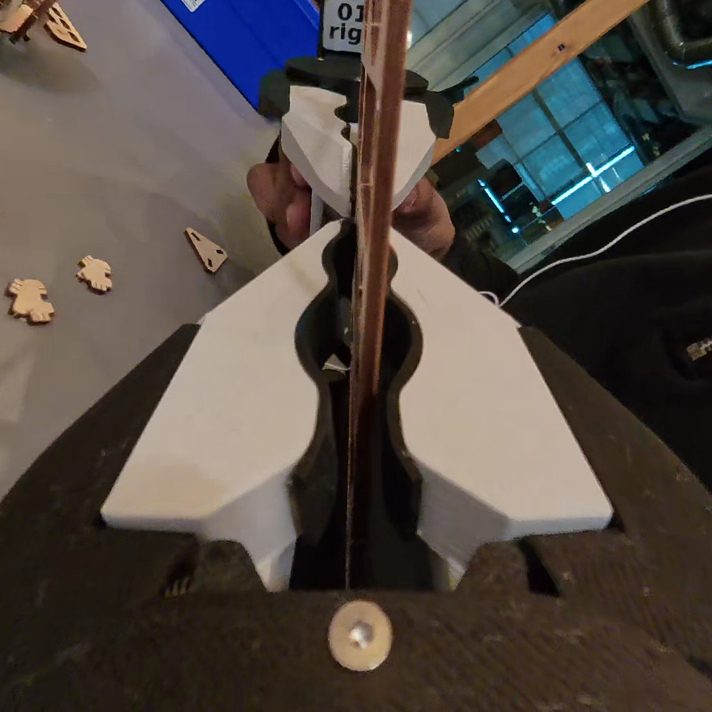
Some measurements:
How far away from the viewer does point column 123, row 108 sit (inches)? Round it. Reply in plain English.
12 inches, roughly.
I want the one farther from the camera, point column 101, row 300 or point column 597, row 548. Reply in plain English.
Point column 101, row 300 is the farther one.
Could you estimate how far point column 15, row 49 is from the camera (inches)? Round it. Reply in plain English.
It's 10 inches away.
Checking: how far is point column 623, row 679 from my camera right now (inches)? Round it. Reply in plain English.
It's about 2 inches away.
